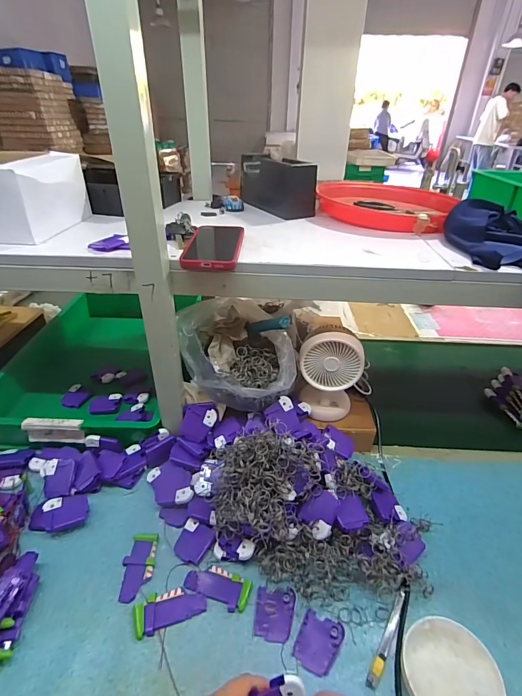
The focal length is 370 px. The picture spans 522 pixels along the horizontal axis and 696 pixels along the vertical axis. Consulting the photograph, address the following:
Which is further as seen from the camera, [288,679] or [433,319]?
[433,319]

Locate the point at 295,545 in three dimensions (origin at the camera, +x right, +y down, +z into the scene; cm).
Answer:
(4.9, 28.1, 52.5)

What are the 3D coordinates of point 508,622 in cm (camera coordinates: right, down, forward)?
(32.5, 36.0, 48.4)

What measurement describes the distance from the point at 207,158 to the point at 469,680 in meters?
0.976

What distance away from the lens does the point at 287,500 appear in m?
0.550

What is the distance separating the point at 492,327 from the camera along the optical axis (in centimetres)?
116.8

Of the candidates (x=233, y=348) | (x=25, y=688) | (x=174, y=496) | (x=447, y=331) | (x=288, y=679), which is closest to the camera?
(x=288, y=679)

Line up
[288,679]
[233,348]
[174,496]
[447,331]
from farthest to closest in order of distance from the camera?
[447,331]
[233,348]
[174,496]
[288,679]

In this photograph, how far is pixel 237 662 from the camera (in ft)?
1.468

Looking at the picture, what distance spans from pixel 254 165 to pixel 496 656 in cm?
89.8

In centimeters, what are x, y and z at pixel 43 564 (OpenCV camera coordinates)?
(-31.3, 31.2, 53.1)

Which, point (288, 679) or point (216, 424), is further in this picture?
point (216, 424)

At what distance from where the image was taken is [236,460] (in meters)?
0.552

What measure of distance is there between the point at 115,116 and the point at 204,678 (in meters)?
0.651

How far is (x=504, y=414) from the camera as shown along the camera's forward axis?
0.800 meters

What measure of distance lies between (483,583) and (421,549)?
91 mm

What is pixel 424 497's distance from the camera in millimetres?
626

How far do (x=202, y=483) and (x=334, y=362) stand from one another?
299 mm

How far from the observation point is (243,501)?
0.518 meters

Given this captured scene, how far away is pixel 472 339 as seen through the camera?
106.9 cm

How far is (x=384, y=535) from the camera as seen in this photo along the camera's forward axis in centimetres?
54.5

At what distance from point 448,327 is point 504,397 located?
35.8cm

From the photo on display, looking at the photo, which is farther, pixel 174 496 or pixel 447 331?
pixel 447 331
